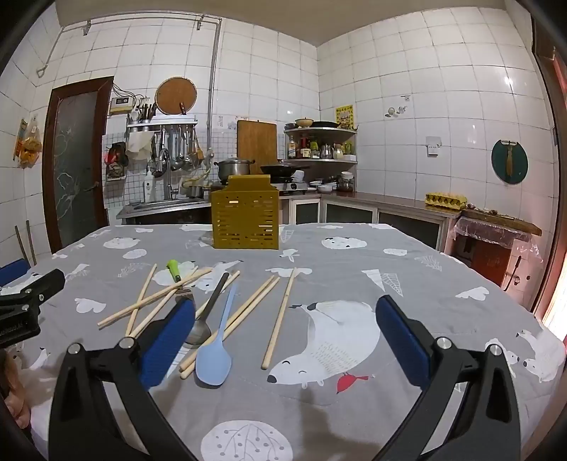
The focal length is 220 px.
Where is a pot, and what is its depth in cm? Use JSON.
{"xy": [235, 165], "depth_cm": 150.5}
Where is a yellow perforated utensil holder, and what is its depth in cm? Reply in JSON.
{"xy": [245, 210], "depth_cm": 46.7}
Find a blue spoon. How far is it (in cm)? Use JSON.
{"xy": [213, 364], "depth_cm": 16.6}
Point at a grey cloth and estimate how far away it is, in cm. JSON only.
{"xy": [347, 394], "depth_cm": 13.7}
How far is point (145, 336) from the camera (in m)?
0.066
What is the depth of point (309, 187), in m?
2.052
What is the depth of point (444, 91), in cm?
114.7
